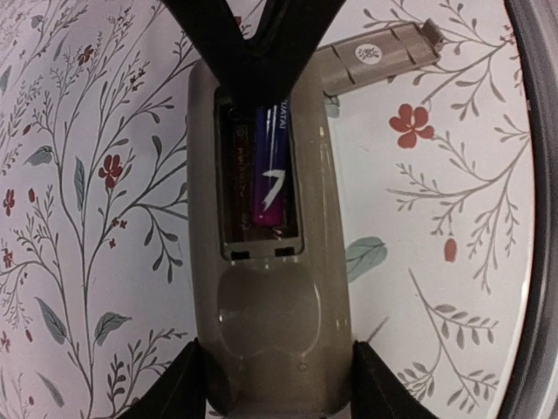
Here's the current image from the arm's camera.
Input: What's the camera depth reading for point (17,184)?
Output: 13.7 centimetres.
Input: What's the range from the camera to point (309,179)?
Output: 8.7 centimetres.
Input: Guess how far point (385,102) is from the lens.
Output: 10.7 centimetres.
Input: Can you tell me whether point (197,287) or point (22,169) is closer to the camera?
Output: Point (197,287).
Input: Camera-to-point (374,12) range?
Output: 11.4 centimetres.
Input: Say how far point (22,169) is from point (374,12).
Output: 21.7 centimetres.
